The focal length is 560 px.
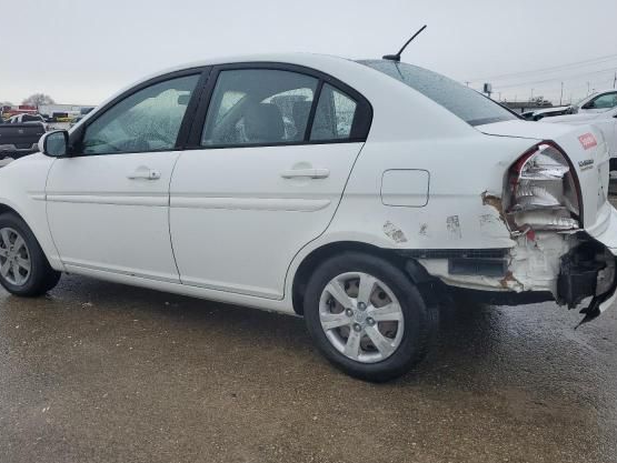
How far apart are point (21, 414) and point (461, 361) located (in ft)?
7.60

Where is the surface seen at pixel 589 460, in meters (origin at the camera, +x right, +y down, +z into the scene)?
(1.16, 0.94, 2.31)

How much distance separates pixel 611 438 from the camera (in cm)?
246

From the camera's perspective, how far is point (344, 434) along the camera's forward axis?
252cm

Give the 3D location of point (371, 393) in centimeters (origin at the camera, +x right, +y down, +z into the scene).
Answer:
(32, 83, 287)

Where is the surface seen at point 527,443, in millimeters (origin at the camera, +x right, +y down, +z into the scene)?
(950, 921, 2440)

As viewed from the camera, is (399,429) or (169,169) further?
(169,169)

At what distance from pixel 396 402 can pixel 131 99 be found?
2.58 m

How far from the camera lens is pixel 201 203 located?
3.27 m

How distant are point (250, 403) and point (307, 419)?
316mm

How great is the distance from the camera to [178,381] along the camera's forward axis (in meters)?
3.04

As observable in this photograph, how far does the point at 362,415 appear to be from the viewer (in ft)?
8.76

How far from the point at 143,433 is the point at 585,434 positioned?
198 centimetres

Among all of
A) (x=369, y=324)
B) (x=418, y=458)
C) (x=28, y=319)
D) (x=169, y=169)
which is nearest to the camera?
(x=418, y=458)

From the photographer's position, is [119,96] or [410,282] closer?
[410,282]

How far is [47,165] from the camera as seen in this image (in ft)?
13.4

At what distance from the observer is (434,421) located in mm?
2620

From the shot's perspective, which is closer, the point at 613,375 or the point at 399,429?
the point at 399,429

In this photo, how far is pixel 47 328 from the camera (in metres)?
3.82

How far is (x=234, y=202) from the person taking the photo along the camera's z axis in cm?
315

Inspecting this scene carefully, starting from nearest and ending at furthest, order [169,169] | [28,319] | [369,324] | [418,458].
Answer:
[418,458]
[369,324]
[169,169]
[28,319]

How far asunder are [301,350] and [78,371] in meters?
1.28

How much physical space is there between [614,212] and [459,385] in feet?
4.57
